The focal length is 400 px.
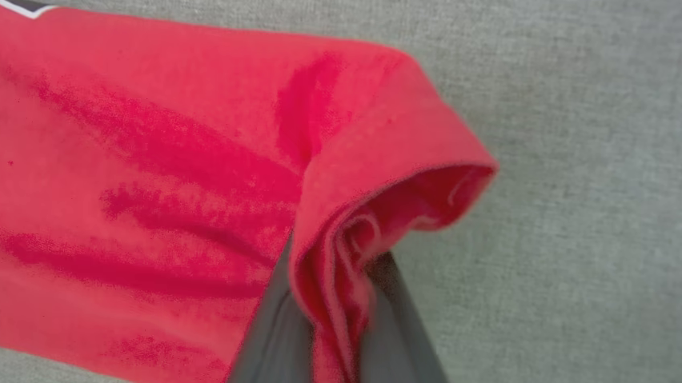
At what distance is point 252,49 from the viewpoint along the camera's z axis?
0.129m

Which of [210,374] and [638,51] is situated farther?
[210,374]

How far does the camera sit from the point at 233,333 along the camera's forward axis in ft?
0.457

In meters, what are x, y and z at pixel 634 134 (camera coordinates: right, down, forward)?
(0.092, -0.018, 0.122)

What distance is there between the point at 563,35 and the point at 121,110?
0.495 ft

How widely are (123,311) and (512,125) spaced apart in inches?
6.09

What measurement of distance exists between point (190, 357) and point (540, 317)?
0.413 feet

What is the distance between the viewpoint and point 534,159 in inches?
4.92

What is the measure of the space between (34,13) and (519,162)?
182 mm

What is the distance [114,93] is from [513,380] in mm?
170

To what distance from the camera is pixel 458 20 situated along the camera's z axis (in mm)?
124

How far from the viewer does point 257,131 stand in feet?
0.423

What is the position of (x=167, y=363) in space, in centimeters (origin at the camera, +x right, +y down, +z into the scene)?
(-6.7, 6.6, 14.9)

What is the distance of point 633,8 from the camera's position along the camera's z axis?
119 mm

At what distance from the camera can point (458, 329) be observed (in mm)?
133

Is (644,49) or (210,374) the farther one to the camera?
(210,374)

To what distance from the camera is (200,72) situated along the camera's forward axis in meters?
0.130

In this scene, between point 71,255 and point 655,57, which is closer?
point 655,57

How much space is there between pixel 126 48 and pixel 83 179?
2.05 inches

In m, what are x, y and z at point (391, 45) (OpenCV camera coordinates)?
(0.016, -0.048, 0.126)

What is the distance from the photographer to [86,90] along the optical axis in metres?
0.136
